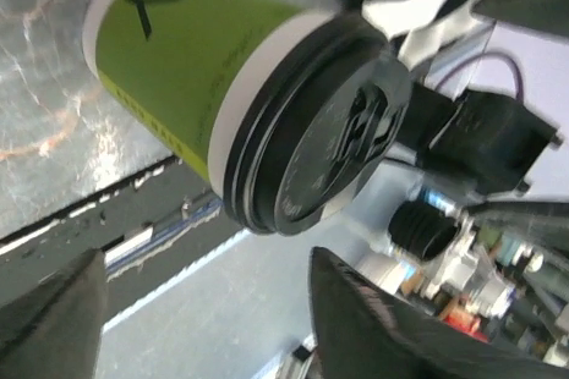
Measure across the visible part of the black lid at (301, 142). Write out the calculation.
Real size ≈ 7.8 cm
Endpoints: (235, 217), (387, 46)
Apparent size = sqrt((387 - 235)^2 + (217 - 46)^2) = 229 px
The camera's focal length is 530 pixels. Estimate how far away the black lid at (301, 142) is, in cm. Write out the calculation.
Depth = focal length * real size / apparent size = 530 * 7.8 / 229 = 18.1 cm
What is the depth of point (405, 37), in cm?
44.8
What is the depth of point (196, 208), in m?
0.388
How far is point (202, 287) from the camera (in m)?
0.467
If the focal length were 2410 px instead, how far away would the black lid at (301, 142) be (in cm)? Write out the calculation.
Depth = focal length * real size / apparent size = 2410 * 7.8 / 229 = 82.1 cm
